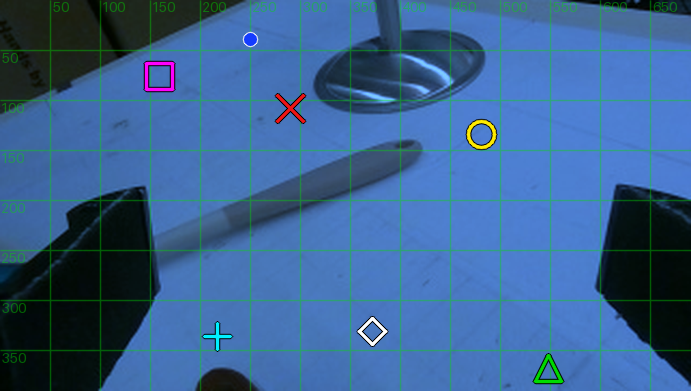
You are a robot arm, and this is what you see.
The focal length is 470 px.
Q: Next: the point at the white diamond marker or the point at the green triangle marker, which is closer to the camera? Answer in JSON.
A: {"result": "point at the green triangle marker"}
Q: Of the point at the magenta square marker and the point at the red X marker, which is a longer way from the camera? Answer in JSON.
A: {"result": "point at the magenta square marker"}
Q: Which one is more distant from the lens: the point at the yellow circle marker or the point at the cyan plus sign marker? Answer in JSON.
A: {"result": "point at the yellow circle marker"}
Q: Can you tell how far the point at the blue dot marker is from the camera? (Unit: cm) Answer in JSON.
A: {"result_cm": 54.5}
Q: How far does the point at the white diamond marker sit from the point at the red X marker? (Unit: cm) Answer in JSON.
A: {"result_cm": 23.3}
